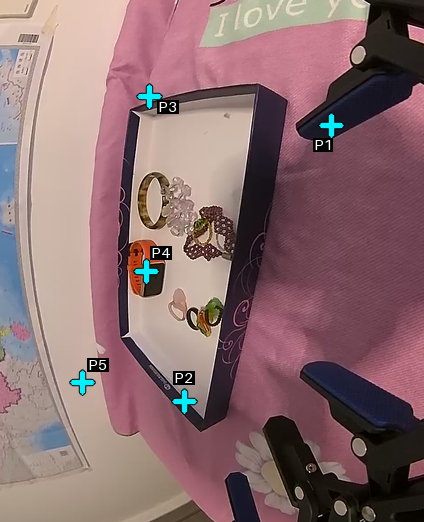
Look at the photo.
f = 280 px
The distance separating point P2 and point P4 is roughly 15 cm.
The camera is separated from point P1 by 9 cm.
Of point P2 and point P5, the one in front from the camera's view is point P2.
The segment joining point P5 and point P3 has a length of 50 cm.
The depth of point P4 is 28 cm.
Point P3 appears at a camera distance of 27 cm.
